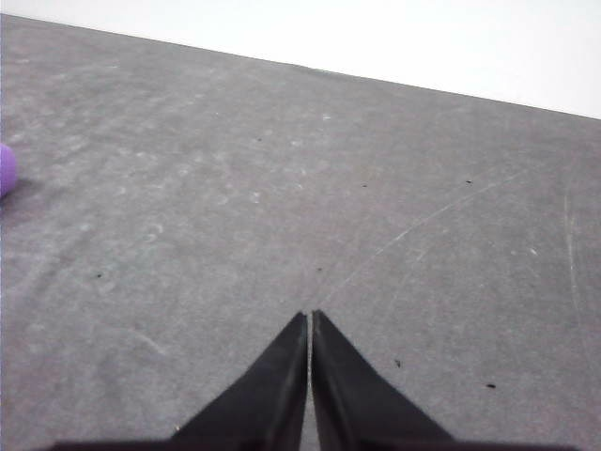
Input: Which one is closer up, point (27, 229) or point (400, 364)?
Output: point (400, 364)
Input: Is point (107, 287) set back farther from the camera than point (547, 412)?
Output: yes
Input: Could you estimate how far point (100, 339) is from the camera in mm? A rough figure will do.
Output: 239 mm
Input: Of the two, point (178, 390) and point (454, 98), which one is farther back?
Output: point (454, 98)
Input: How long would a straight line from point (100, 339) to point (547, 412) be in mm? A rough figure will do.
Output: 249 mm
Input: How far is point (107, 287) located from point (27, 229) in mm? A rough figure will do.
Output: 90 mm
